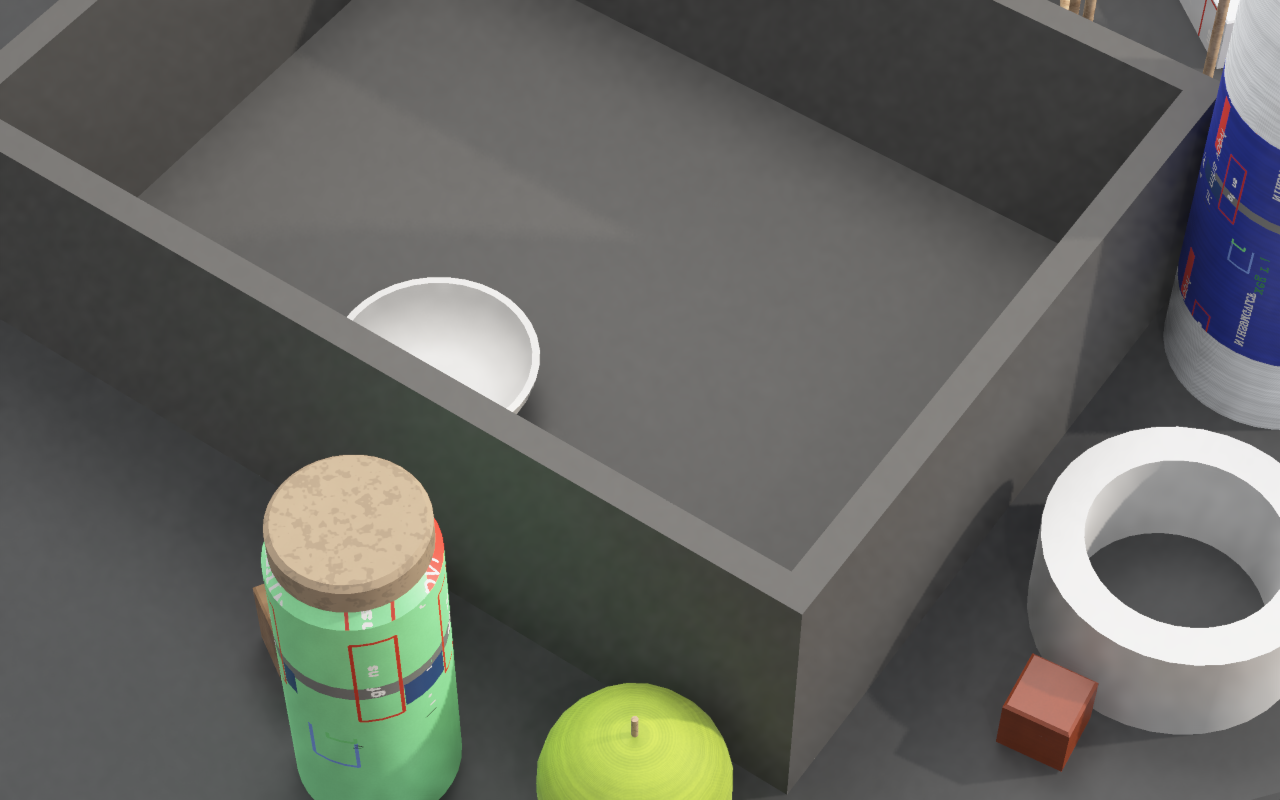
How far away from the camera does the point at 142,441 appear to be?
45.47 inches

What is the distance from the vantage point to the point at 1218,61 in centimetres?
127.8

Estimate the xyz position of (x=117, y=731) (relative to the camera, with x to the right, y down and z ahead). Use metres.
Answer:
(-0.195, 0.124, 1.072)

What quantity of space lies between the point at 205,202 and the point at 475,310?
0.14 m

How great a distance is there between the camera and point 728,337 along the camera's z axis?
1185 mm

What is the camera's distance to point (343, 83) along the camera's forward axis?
1.27 meters

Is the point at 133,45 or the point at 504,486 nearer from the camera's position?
the point at 504,486

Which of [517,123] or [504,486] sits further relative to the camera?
[517,123]

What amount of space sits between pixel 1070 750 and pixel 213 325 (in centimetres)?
35.6

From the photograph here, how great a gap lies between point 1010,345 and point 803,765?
6.78 inches

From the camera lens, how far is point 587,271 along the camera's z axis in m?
1.21

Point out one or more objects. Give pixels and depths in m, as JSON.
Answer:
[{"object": "jar", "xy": [363, 631], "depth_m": 0.942}, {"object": "cube", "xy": [1046, 712], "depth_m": 1.047}]

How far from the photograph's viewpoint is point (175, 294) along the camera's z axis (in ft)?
3.55

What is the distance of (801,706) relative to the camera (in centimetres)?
101.6

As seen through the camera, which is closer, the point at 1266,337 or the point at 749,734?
the point at 749,734

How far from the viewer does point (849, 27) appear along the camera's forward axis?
1.20 meters

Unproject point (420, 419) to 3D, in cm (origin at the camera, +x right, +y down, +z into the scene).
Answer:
(-7.9, 0.7, 103.1)

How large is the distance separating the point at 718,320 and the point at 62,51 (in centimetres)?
28.6
